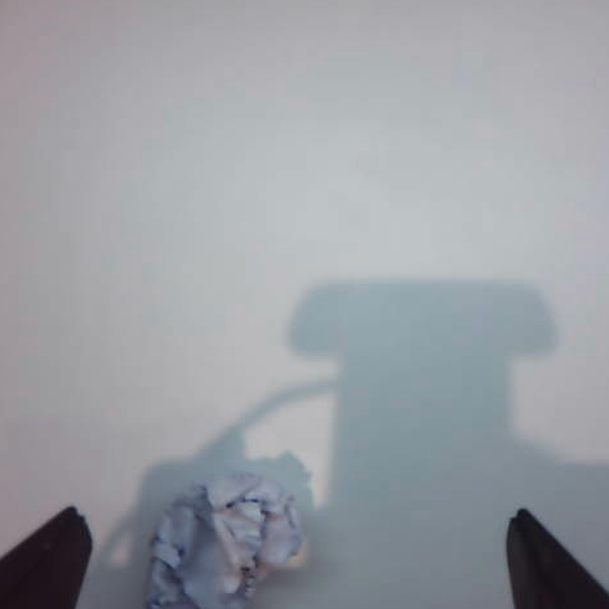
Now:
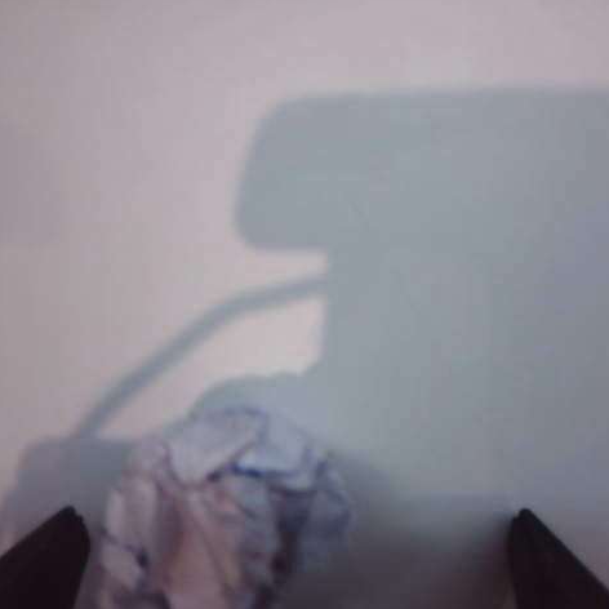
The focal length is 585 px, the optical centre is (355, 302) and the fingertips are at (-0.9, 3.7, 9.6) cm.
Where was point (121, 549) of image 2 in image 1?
[169, 546]
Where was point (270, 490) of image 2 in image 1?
[261, 512]
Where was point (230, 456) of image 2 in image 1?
[240, 493]
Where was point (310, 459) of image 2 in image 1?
[281, 500]
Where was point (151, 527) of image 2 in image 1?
[189, 534]
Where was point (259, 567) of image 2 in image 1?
[248, 558]
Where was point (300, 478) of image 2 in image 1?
[277, 507]
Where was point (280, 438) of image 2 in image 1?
[268, 486]
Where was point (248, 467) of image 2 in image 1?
[250, 498]
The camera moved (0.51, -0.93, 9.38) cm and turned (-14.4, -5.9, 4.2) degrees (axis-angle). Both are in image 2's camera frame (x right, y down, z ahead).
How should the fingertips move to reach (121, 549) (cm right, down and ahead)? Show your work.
In image 1: (169, 546)
Lens distortion: small
With the camera's turn undone = (169, 546) rotated by (14.4, 5.9, -4.2) degrees = (255, 392)
Shift in y = 392 - 549 = -157 px
Pixels from centre = 392 - 302 = 90 px
Depth = (focal length * move down - pixels from centre * move ahead) / shift = (585 * (-0.93) - 90 * 9.38) / (-157) = (-544.05 - 844.2) / (-157) = -1388.25 / (-157) = 8.8 cm
Right of the camera = (x - centre x) * depth / focal length = (121 - 355) * 8.8 / 585 = -3.5 cm
Down from the camera = (y - centre y) * depth / focal length = (549 - 302) * 8.8 / 585 = 3.7 cm
Offset = (right, down, depth) - fingertips = (-3.5, 3.7, 8.8) - (-0.9, 3.7, 9.6) = (-2.6, 0.0, -0.8) cm
Is that point where the fingertips would close? maybe
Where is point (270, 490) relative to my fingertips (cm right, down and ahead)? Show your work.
In image 1: (261, 512)
Lens distortion: small
With the camera's turn undone = (261, 512) rotated by (14.4, 5.9, -4.2) degrees = (335, 359)
Shift in y = 359 - 490 = -131 px
Pixels from centre = 359 - 302 = 57 px
Depth = (focal length * move down - pixels from centre * move ahead) / shift = (585 * (-0.93) - 57 * 9.38) / (-131) = (-544.05 - 534.66) / (-131) = -1078.71 / (-131) = 8.2 cm
Right of the camera = (x - centre x) * depth / focal length = (270 - 355) * 8.2 / 585 = -1.2 cm
Down from the camera = (y - centre y) * depth / focal length = (490 - 302) * 8.2 / 585 = 2.6 cm
Offset = (right, down, depth) - fingertips = (-1.2, 2.6, 8.2) - (-0.9, 3.7, 9.6) = (-0.3, -1.1, -1.4) cm
Is that point where the fingertips would close? maybe
